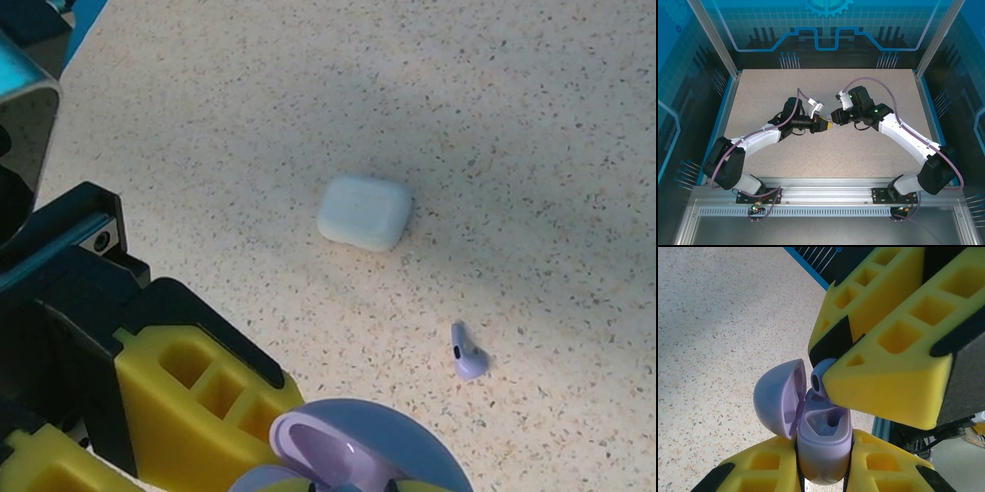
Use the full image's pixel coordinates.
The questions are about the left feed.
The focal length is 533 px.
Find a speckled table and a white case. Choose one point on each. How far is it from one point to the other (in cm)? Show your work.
Speckled table: pixel (615, 144), depth: about 29.1 cm
White case: pixel (364, 212), depth: about 32.6 cm
Gap in the image plane: about 14.2 cm
Depth gap = 32.6 - 29.1 = 3.5 cm
Total distance = sqrt(gap in the image plane^2 + depth gap^2) = sqrt(14.2^2 + 3.5^2) = 14.6 cm
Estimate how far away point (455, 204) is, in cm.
32.3
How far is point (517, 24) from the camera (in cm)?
33.7
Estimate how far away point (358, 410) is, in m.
0.108
